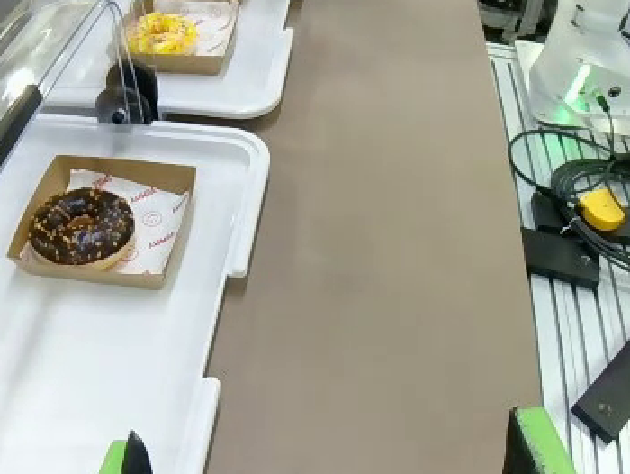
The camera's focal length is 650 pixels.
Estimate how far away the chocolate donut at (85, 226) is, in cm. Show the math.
Real size: about 9.1 cm
Opposite edges: (31, 222), (134, 231)
Apparent size = sqrt((134 - 31)^2 + (231 - 222)^2) = 103 px
Distance from the camera = focal length * real size / apparent size = 650 * 9.1 / 103 = 57.4 cm
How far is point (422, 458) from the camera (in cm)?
45.3
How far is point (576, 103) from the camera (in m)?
0.94
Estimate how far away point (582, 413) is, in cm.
62.1
